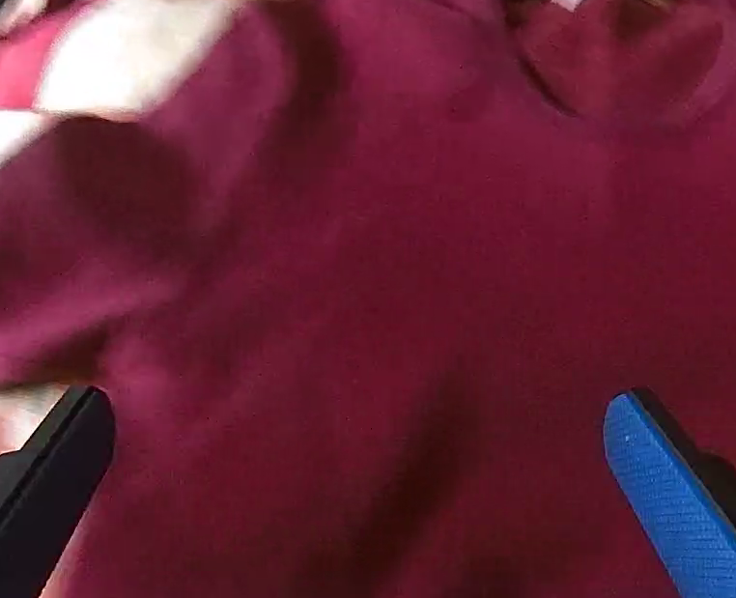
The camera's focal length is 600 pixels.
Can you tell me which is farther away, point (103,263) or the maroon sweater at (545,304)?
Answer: point (103,263)
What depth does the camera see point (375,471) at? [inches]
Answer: 6.7
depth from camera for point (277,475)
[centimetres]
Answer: 18.1
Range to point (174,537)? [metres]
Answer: 0.179
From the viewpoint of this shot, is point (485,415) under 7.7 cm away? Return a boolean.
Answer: false
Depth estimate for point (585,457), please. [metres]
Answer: 0.151
